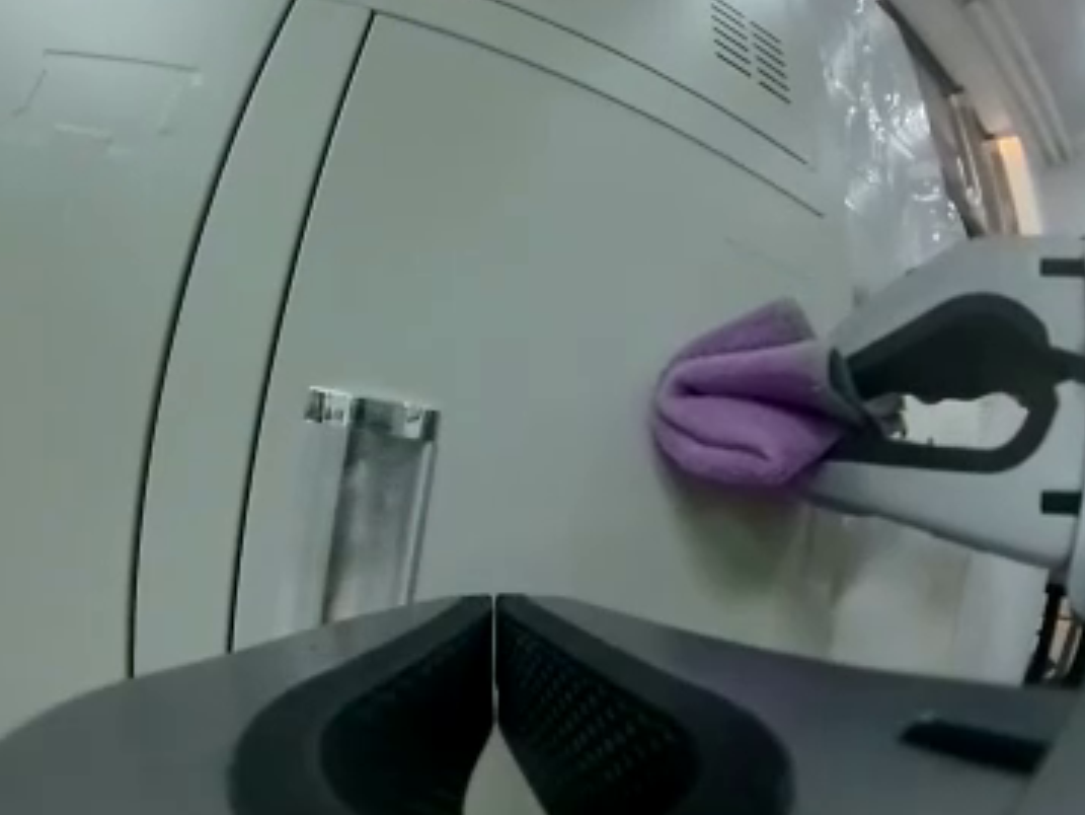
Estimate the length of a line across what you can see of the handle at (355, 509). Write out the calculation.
Real span: about 4.0 cm
Opposite edges: (300, 507), (427, 512)
Apparent span = sqrt((427 - 300)^2 + (512 - 507)^2) = 127 px
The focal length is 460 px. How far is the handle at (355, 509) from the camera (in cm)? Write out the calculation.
Depth = focal length * real span / apparent span = 460 * 4.0 / 127 = 14.5 cm
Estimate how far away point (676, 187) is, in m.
0.191
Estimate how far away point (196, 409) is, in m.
0.123
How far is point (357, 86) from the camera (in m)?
0.148
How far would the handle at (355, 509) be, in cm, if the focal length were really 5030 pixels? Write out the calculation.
Depth = focal length * real span / apparent span = 5030 * 4.0 / 127 = 158.4 cm
